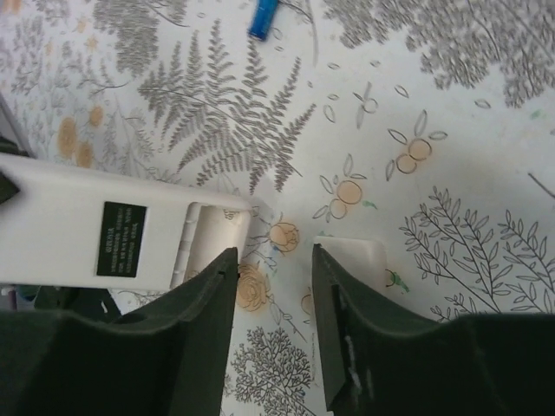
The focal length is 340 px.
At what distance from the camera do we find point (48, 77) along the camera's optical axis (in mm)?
352

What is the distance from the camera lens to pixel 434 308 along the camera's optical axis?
0.142m

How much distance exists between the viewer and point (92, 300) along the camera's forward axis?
0.305m

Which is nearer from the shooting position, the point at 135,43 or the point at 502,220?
the point at 502,220

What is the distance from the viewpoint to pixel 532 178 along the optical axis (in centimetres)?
12.4

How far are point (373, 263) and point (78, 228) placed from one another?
129 millimetres

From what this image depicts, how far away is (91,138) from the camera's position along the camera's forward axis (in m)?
0.301

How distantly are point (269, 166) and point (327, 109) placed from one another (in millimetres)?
44

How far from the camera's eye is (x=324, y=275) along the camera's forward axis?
111 millimetres

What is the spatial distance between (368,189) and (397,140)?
25 mm

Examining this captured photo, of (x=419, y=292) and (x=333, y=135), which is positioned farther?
(x=333, y=135)

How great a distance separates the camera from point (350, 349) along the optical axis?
0.229ft

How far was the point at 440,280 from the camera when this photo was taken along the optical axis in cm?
14.1

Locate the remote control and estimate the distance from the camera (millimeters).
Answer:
(79, 217), 139 millimeters

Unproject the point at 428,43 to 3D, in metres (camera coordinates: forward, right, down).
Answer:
(0.144, 0.064, -0.072)

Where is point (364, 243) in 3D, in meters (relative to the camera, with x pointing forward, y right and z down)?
(0.159, 0.040, 0.015)

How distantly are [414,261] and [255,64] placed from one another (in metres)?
0.138

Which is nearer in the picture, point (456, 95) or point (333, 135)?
point (456, 95)
